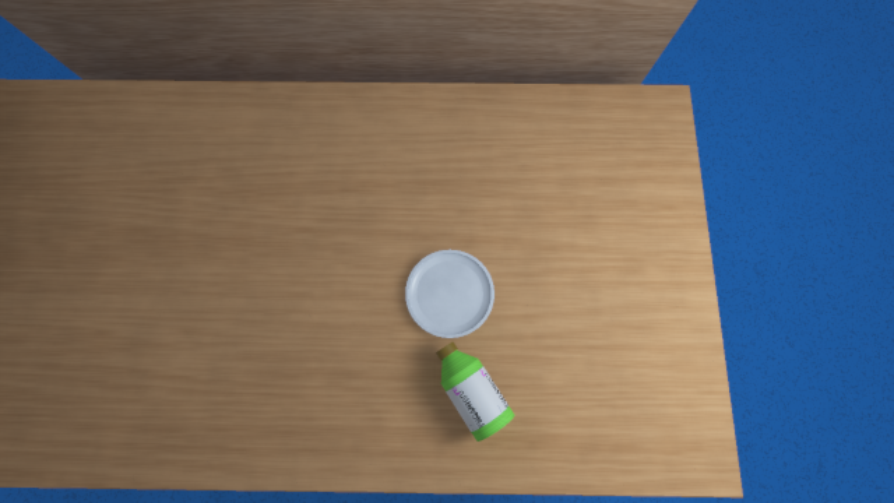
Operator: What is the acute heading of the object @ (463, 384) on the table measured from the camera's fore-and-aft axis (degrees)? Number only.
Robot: 32
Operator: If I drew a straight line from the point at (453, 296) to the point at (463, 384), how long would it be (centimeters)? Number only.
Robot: 14.2
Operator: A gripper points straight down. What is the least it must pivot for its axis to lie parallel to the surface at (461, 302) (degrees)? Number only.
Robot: 90
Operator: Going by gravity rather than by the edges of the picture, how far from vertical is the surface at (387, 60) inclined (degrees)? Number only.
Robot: 0
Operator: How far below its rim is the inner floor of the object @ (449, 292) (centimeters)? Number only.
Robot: 0.9
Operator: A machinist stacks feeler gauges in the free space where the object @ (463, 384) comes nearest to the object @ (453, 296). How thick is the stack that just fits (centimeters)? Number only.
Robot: 1.3
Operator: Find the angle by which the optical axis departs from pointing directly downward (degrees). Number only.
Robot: 14
